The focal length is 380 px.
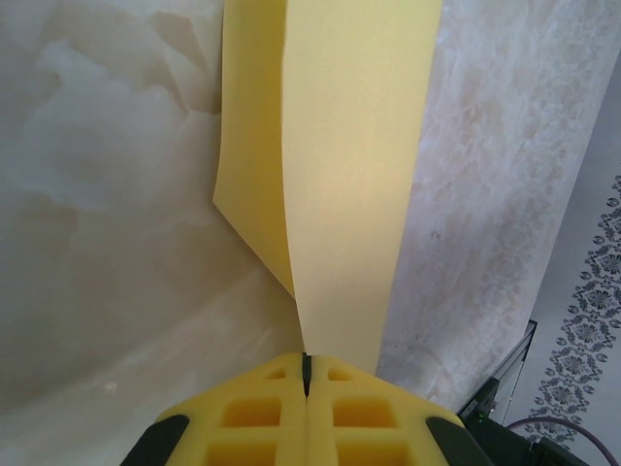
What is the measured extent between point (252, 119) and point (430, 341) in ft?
0.759

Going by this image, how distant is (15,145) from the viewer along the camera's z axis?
2.72 inches

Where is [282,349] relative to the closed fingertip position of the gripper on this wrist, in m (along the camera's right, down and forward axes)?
(-0.009, 0.010, 0.053)

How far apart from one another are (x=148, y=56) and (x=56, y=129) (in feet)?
0.080

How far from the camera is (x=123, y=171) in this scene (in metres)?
0.085

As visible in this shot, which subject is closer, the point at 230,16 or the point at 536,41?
the point at 230,16

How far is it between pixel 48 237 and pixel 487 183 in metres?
0.260

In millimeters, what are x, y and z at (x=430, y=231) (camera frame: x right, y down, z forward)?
(71, -3, 215)

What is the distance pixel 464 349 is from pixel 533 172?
0.566 feet

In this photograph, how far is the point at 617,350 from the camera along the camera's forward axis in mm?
584

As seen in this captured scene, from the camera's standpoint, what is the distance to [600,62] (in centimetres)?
41.5

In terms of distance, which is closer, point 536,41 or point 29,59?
point 29,59

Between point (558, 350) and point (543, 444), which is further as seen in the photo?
point (558, 350)

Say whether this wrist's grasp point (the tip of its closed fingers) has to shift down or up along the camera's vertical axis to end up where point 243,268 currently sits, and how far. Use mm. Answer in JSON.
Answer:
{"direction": "up", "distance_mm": 24}

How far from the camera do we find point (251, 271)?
123 millimetres

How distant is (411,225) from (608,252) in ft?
1.849

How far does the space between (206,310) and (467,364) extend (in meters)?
0.338

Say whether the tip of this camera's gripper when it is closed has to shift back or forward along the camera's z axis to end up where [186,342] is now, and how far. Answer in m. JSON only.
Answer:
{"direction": "forward", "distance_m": 0.018}

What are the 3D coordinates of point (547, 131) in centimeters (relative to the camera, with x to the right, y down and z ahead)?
(21.9, -9.4, 34.0)

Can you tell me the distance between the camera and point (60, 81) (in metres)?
0.071

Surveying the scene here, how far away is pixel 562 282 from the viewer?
0.624 m

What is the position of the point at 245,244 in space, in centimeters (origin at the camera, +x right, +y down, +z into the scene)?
(-1.8, 0.2, 11.7)

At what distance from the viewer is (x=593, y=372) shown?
608mm

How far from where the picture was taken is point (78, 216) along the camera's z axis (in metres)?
0.080

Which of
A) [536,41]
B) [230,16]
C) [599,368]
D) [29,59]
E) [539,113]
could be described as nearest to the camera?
[29,59]

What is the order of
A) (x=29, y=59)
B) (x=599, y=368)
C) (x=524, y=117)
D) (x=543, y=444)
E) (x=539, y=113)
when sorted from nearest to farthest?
1. (x=29, y=59)
2. (x=524, y=117)
3. (x=539, y=113)
4. (x=543, y=444)
5. (x=599, y=368)

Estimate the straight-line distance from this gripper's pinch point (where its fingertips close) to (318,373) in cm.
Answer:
1.5
